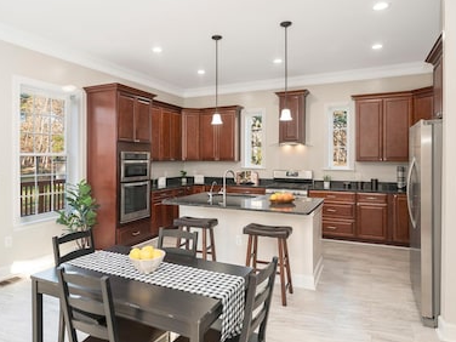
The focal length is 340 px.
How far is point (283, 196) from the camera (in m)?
3.96
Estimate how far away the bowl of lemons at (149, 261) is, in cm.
201.8
